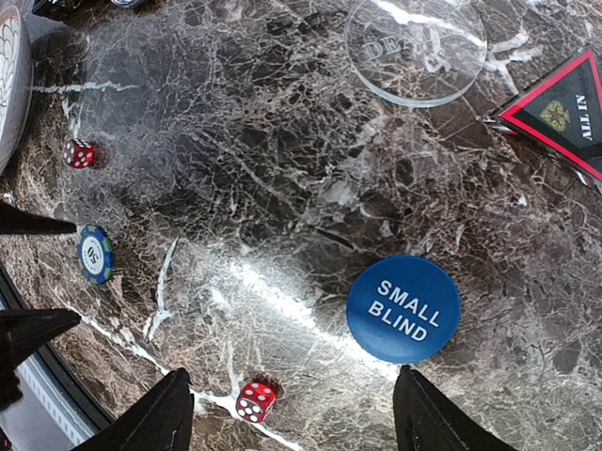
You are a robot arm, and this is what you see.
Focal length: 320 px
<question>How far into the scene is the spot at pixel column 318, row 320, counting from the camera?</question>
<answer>14.2 centimetres</answer>
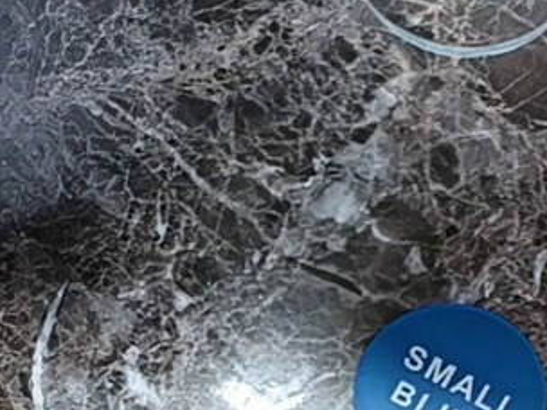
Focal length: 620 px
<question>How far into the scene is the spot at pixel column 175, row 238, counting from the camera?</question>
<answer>17.1 centimetres</answer>
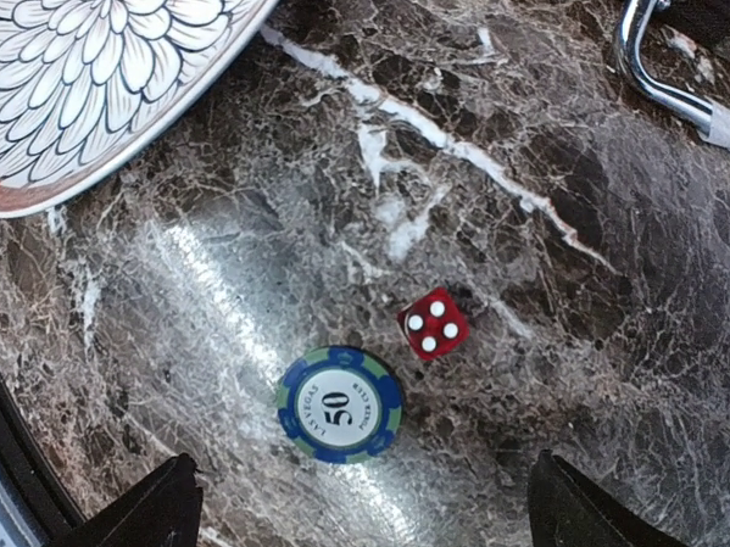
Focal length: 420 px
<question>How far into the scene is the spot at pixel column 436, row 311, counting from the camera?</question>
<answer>10.9 centimetres</answer>
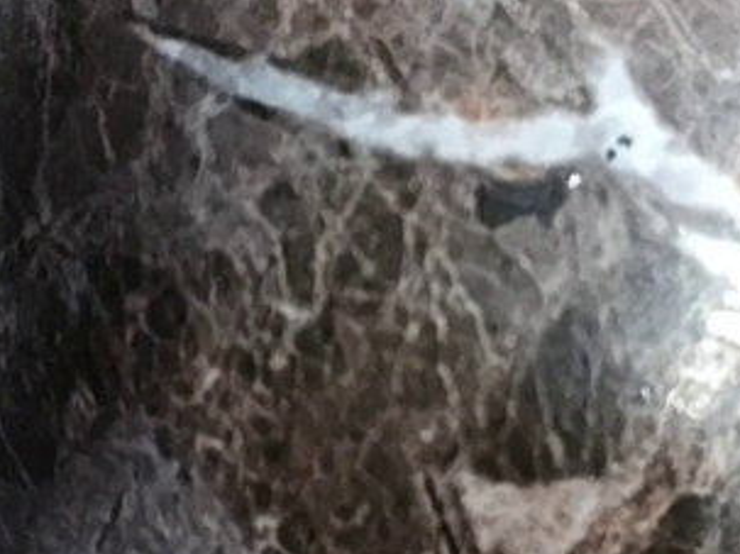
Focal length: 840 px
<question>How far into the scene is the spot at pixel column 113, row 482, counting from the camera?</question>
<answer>8.8 centimetres</answer>
